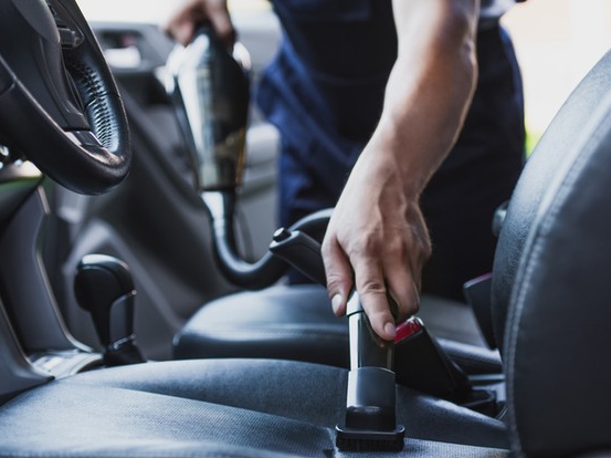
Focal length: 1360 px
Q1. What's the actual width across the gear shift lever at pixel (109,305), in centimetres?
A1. Looks like 6.9 cm.

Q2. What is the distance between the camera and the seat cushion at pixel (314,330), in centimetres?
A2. Its depth is about 188.6 cm.

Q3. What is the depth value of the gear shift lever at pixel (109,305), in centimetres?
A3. 184.2 cm from the camera.

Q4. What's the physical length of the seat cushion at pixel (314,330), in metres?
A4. Around 0.452 m, longest side.

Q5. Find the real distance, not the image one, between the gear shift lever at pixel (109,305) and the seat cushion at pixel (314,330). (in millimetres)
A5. They're about 282 mm apart.

